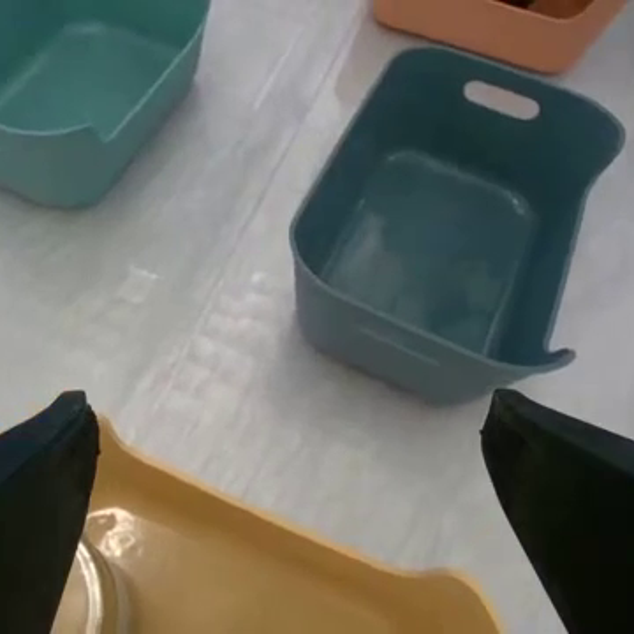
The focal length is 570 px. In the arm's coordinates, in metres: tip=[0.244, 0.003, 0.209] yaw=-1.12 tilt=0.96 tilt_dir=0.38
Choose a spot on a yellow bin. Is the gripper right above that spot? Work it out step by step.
Yellow bin: pixel (250, 546)
Where the gripper would land: (220, 597)
Error right in the image ≈ 0.013 m
Error up in the image ≈ 0.020 m
Image right, in the arm's axes = (cos(yaw), sin(yaw)) = (cos(-1.12), sin(-1.12)) = (0.436, -0.900)
Image up, in the arm's axes = (-sin(yaw), cos(yaw)) = (0.900, 0.436)
Move = error right · image right + error up · image up = 0.013 · (0.436, -0.900) + 0.020 · (0.900, 0.436) = (0.024, -0.003) m
Target = tip + move = (0.244, 0.003) + (0.024, -0.003) = (0.268, 0.000) m
Distance to move = √(0.024² + (-0.003)²) = 0.024 m
Lined up (within 0.02 m)? 0.024 ≥ 0.02, so no
